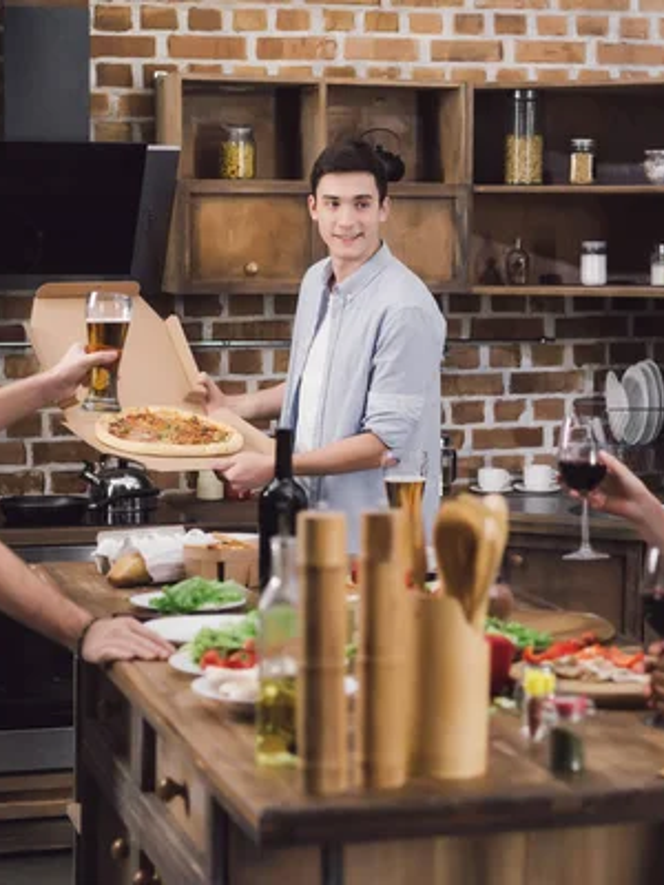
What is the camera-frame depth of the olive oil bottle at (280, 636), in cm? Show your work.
Opposite edges: (280, 536), (277, 763)
True size across the view: about 26.6 cm
Size in the image = sqrt((280 - 277)^2 + (763 - 536)^2) = 227 px
Focal length: about 1890 px
Depth = focal length * true size / size in the image = 1890 * 26.6 / 227 = 221.5 cm
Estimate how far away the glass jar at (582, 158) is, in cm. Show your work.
Opposite edges: (582, 138), (581, 185)
True size across the view: about 14.4 cm
Size in the image = sqrt((582 - 581)^2 + (185 - 138)^2) = 47 px
Depth = focal length * true size / size in the image = 1890 * 14.4 / 47 = 579.1 cm
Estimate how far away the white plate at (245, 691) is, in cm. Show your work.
Opposite edges: (190, 686), (358, 691)
True size across the view: about 22.3 cm
Size in the image = sqrt((358 - 190)^2 + (691 - 686)^2) = 168 px
Depth = focal length * true size / size in the image = 1890 * 22.3 / 168 = 250.9 cm
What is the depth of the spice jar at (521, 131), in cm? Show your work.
Opposite edges: (523, 88), (523, 185)
True size across the view: about 29.3 cm
Size in the image = 185 - 88 = 97 px
Depth = focal length * true size / size in the image = 1890 * 29.3 / 97 = 570.9 cm
